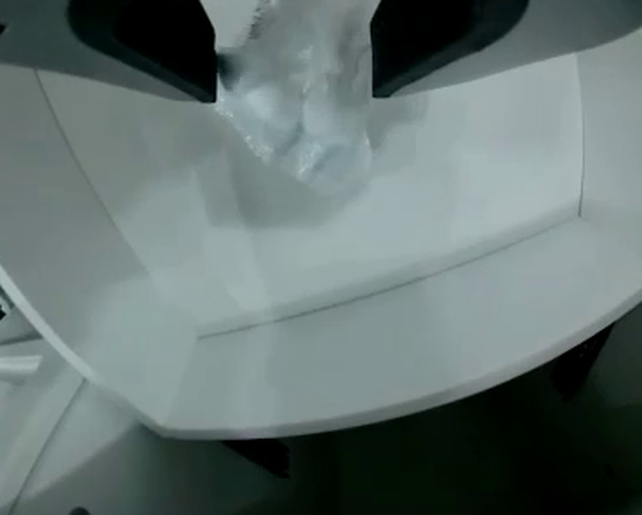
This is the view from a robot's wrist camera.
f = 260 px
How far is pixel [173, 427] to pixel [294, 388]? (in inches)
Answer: about 3.2 inches
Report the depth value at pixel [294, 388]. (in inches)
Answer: about 5.4 inches
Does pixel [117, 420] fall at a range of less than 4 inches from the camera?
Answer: no
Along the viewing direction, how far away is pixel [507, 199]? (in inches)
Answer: about 5.8 inches
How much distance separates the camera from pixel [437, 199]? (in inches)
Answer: about 5.7 inches
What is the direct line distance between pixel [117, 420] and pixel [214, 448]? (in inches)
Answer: about 4.1 inches
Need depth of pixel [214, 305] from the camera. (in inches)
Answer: about 7.0 inches
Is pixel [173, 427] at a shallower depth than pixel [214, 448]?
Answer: yes
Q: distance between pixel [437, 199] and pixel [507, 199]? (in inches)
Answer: about 2.0 inches
